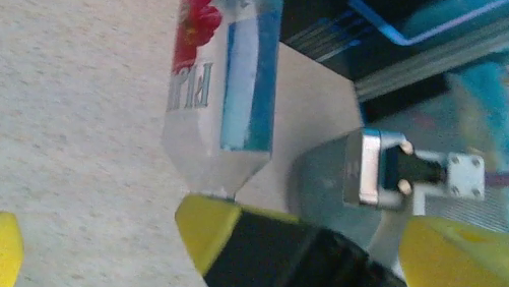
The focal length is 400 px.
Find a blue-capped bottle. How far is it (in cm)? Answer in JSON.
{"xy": [217, 133], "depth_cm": 20.6}
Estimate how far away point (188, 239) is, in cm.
19.2
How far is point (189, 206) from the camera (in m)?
0.20
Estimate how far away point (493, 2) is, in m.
0.69
